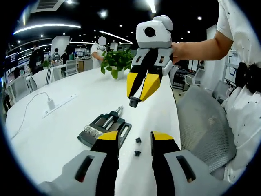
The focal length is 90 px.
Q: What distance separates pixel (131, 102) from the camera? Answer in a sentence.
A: The estimated depth of pixel (131, 102) from the camera is 136 mm.
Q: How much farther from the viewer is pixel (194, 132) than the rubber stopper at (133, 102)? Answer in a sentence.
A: Measured from the camera, pixel (194, 132) sits behind the rubber stopper at (133, 102) by 97 mm.
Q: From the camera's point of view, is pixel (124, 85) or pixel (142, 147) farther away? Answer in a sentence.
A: Of pixel (142, 147) and pixel (124, 85), the more remote from the camera is pixel (124, 85).
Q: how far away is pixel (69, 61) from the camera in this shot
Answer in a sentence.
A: Along the camera's viewing axis, pixel (69, 61) is 2242 mm out.
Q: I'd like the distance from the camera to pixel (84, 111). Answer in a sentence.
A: Looking through the camera, pixel (84, 111) is about 340 mm away.
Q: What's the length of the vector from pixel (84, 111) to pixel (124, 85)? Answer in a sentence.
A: The actual distance between pixel (84, 111) and pixel (124, 85) is close to 409 mm.
